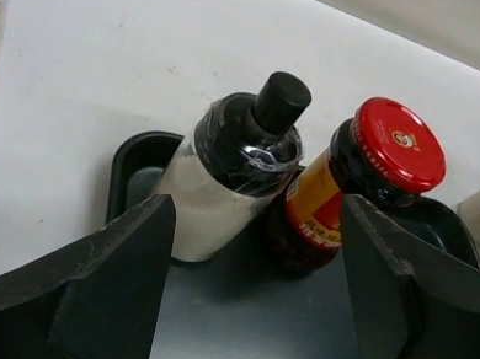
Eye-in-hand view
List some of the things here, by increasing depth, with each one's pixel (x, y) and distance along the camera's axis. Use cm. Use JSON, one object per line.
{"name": "white bottle black cap", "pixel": [283, 97], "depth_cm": 23.5}
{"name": "clear plastic bottle", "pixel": [245, 150], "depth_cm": 24.6}
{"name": "red lid glass jar", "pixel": [387, 155], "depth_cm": 26.9}

